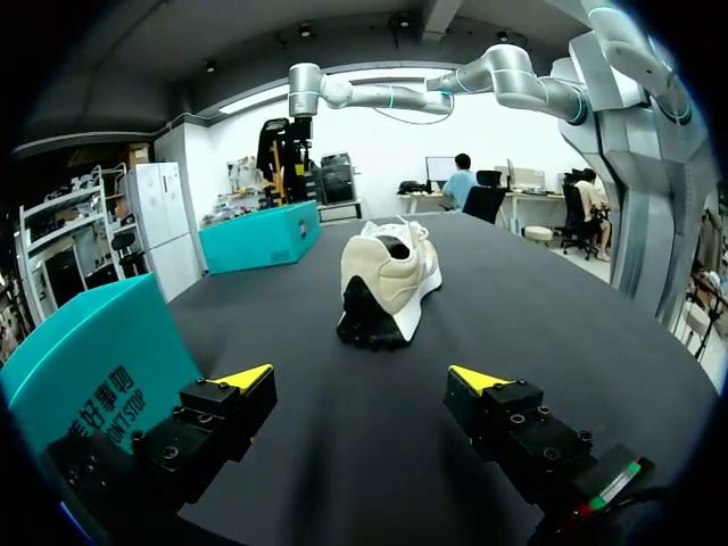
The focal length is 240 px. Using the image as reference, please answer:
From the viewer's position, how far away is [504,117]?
2.54 meters

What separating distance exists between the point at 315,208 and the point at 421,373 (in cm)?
78.1

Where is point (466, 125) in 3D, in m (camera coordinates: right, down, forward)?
(1.491, -2.179, 2.682)

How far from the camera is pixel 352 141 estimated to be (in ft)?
9.48

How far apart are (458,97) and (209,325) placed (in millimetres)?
3810

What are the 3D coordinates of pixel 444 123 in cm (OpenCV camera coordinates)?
(114.3, -216.5, 270.6)

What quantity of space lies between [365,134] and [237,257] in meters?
2.96

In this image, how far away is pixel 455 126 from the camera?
2.71m

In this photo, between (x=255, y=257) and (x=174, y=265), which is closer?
(x=255, y=257)

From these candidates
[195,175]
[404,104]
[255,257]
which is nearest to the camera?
[255,257]

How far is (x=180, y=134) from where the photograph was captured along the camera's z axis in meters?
2.30

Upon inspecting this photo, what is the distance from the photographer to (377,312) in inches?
9.64

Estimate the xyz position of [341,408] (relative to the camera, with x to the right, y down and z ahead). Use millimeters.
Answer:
(-18, 113, 187)

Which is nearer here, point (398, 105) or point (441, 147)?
point (398, 105)

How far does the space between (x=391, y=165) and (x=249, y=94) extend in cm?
227.6

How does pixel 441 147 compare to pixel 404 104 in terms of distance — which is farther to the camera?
pixel 441 147

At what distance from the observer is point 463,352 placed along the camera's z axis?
231mm

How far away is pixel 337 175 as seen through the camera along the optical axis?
273.1cm

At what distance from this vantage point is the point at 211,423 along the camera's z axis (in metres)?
0.06

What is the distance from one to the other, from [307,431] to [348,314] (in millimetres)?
132

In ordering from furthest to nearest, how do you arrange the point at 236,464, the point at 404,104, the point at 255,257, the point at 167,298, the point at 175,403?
the point at 167,298, the point at 404,104, the point at 255,257, the point at 175,403, the point at 236,464

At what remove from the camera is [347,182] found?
108.94 inches

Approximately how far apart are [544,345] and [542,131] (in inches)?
170.16
